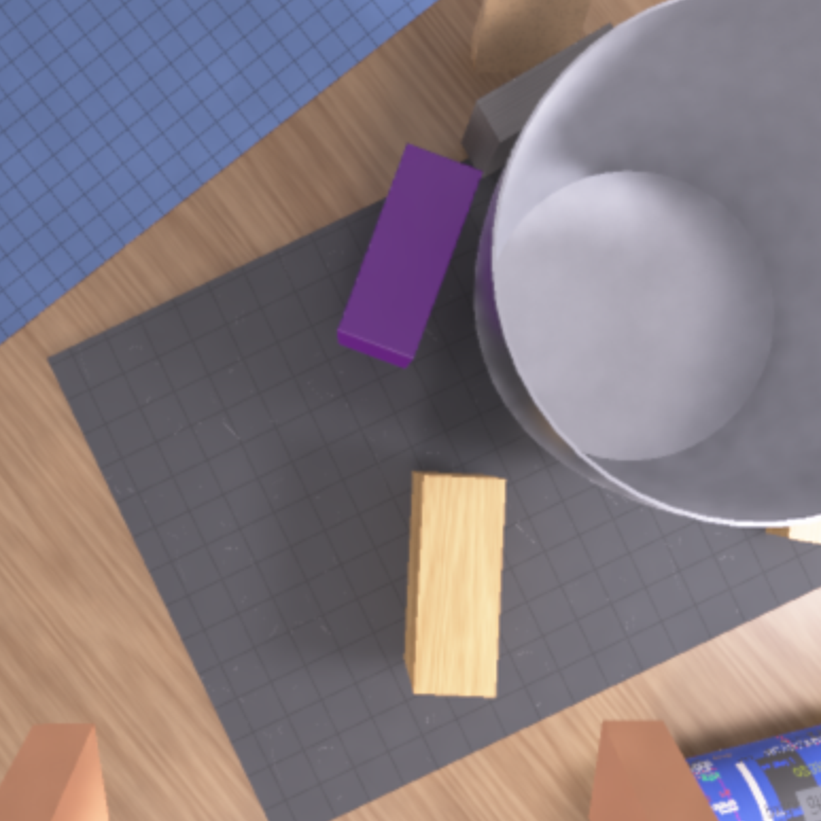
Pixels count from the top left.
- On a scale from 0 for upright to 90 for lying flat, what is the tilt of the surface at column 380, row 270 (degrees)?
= 90
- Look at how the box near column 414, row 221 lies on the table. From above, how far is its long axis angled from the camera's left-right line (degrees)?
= 70
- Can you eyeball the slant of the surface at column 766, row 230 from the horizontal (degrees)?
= 73
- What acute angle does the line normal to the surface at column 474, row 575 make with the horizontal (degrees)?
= 90
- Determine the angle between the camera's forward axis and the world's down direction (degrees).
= 5
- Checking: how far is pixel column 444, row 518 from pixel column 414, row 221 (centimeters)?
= 18.2
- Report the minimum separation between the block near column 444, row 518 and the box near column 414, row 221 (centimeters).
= 7.1
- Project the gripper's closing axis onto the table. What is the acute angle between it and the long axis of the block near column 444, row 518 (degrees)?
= 87
